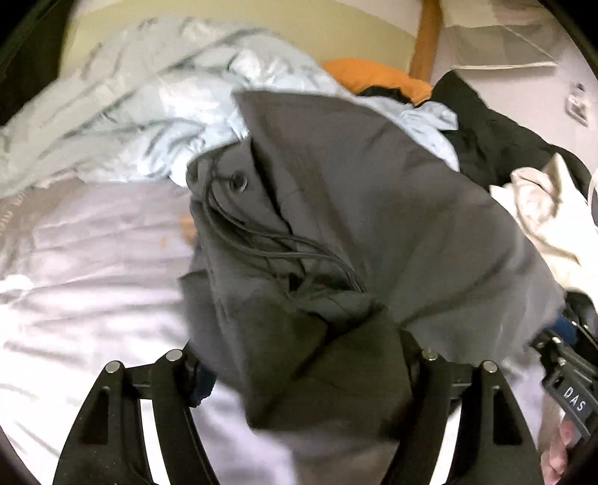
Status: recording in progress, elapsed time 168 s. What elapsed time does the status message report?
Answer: The reported elapsed time is 168 s.
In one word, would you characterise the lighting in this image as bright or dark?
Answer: Bright
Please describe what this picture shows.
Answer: Two black grippers hold up a dark grey piece of fabric with a drawstring above a bed, with a pale blue cover and other crumpled fabrics behind it.
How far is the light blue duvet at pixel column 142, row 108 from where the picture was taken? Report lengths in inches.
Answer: 11.3 inches
